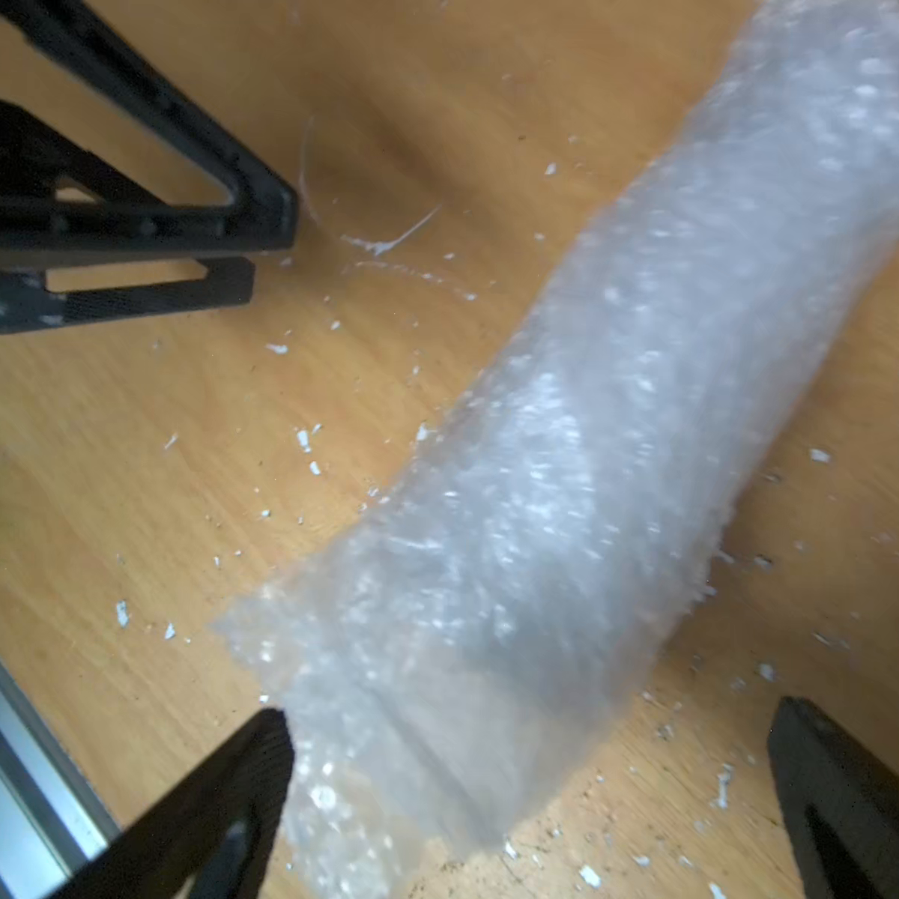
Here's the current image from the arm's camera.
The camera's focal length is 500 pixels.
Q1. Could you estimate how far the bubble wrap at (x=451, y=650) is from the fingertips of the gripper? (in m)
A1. 0.038 m.

